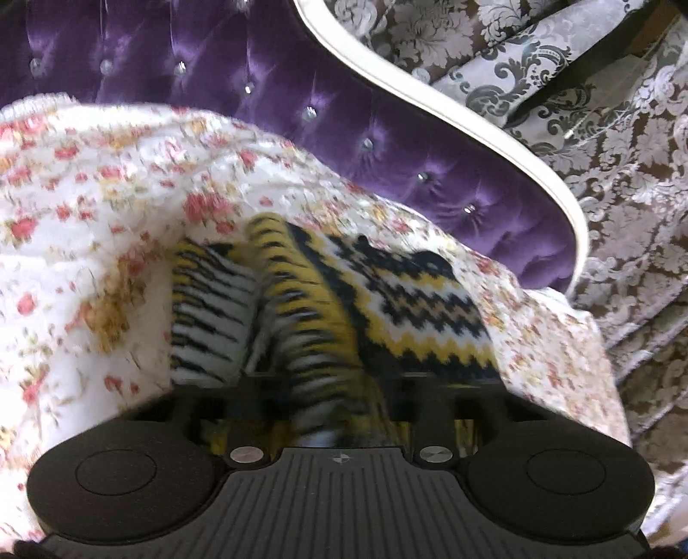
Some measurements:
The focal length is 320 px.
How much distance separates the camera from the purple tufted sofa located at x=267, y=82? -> Roughly 345 mm.
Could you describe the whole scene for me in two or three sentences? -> A crumpled knit textile with yellow, white and dark zigzags lies on pale fabric printed with flowers. Behind it is a purple tufted panel with shiny buttons and a curved white edge, and ornate patterned drapery hangs to the right. A dark gripper fills the bottom of the view.
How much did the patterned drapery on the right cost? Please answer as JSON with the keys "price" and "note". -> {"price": null, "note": "The photo can't show what the drapery cost."}
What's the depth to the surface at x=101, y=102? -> The camera is 277 mm from the surface at x=101, y=102.
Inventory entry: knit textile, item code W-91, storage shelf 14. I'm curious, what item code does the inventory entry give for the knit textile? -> Item code W-91
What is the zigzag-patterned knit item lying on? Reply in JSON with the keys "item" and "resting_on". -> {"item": "zigzag-patterned knit item", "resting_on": "floral-print fabric"}
